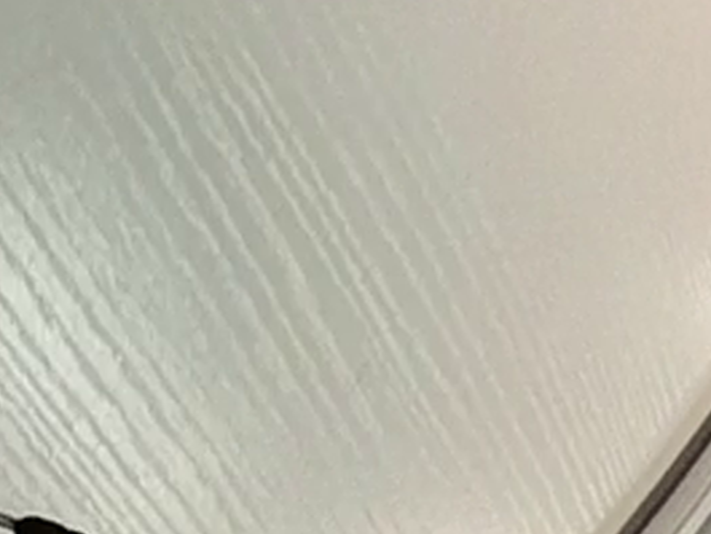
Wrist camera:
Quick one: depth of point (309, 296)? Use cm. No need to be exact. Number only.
17
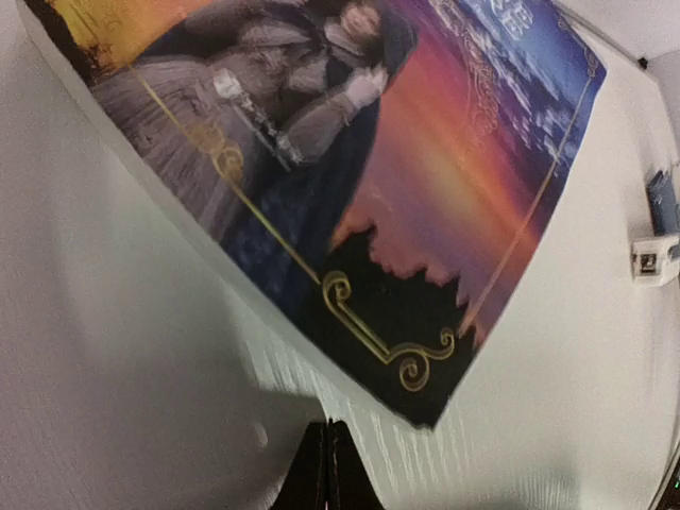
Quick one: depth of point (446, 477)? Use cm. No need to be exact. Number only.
12
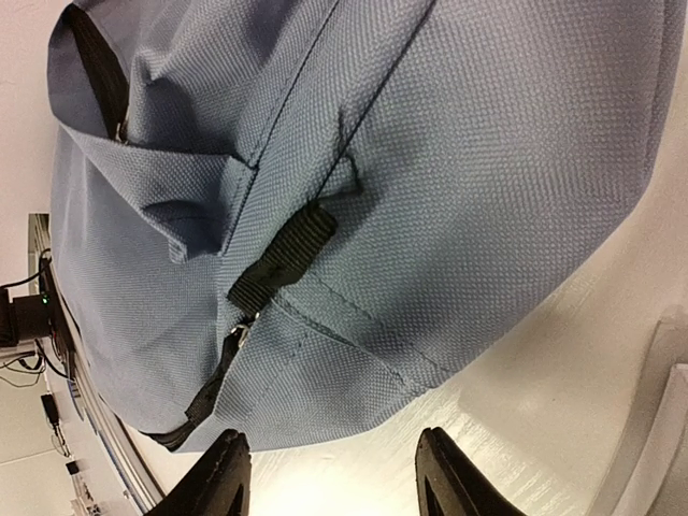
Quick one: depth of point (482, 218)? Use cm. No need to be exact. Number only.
8
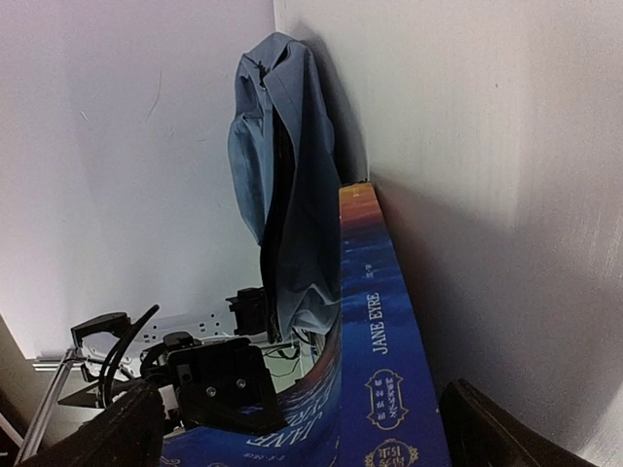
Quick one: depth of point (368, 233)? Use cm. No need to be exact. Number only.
17
